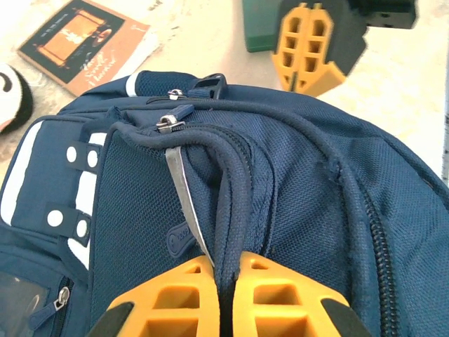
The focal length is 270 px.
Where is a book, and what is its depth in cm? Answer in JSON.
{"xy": [81, 42], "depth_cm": 43.0}
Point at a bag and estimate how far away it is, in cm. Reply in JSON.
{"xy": [330, 210], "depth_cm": 10.4}
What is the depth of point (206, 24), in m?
0.423
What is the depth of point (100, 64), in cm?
40.5
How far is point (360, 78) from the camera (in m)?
0.341
